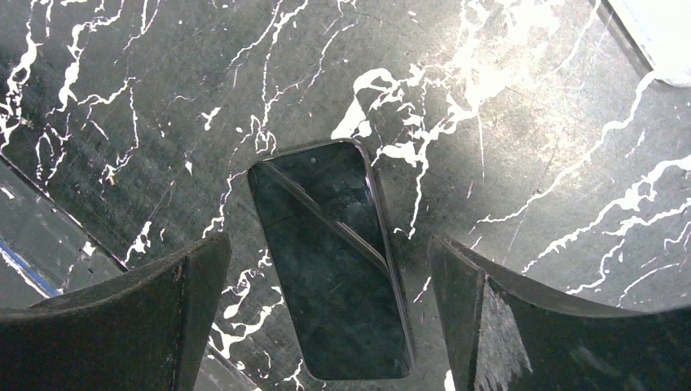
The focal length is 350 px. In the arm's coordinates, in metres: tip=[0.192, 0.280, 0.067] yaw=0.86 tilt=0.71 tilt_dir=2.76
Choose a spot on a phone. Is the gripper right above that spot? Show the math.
Phone: pixel (310, 183)
Going straight down, the gripper lands at: (353, 214)
Offset right in the image ≈ -0.023 m
Offset up in the image ≈ 0.017 m
Image right, in the arm's axes = (cos(yaw), sin(yaw)) = (cos(0.86), sin(0.86)) = (0.652, 0.758)
Image up, in the arm's axes = (-sin(yaw), cos(yaw)) = (-0.758, 0.652)
Move = offset right × image right + offset up × image up = -0.023 × (0.652, 0.758) + 0.017 × (-0.758, 0.652) = (-0.028, -0.006) m
New position = tip + move = (0.192, 0.280) + (-0.028, -0.006) = (0.164, 0.274) m
Length of the move = √((-0.028)² + (-0.006)²) = 0.029 m
Lined up (within 0.02 m)? 0.029 ≥ 0.02, so no
